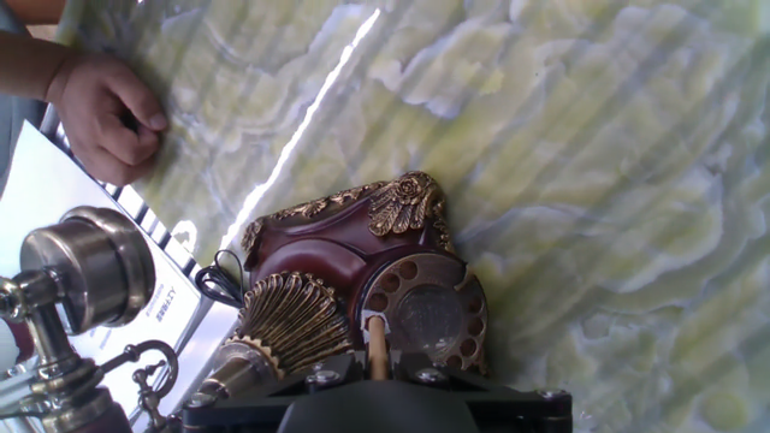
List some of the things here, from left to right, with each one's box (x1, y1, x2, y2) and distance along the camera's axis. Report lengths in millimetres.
vintage rotary telephone: [0, 172, 573, 433], 332 mm
white paper sheet: [0, 123, 200, 415], 632 mm
black cable: [195, 250, 244, 308], 524 mm

